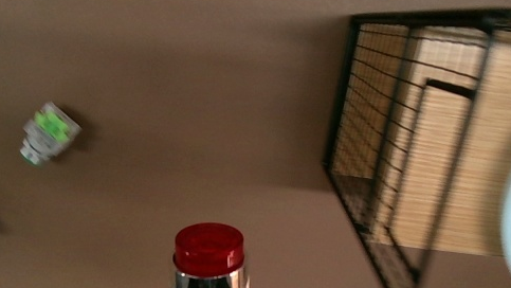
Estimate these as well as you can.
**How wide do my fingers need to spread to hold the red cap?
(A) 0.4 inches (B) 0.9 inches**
(B) 0.9 inches

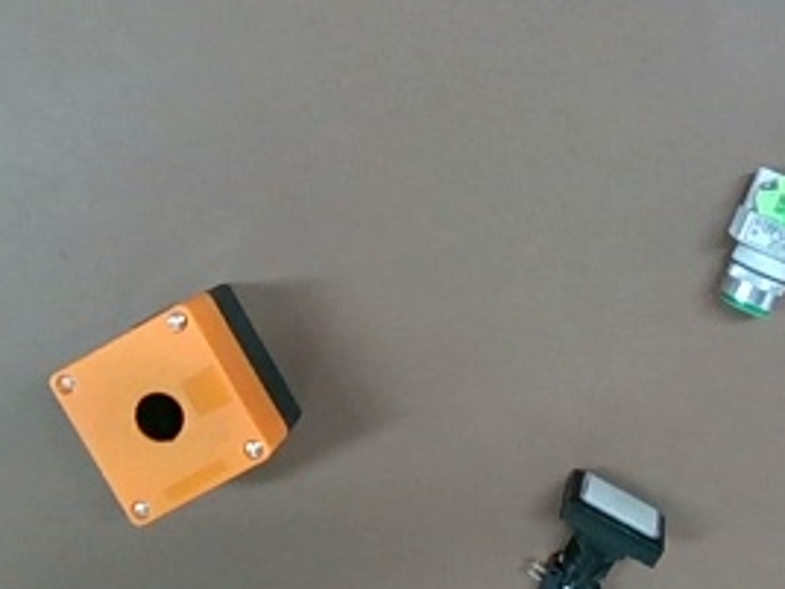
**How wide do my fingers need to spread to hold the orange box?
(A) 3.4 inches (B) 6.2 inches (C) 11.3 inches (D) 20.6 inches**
(A) 3.4 inches

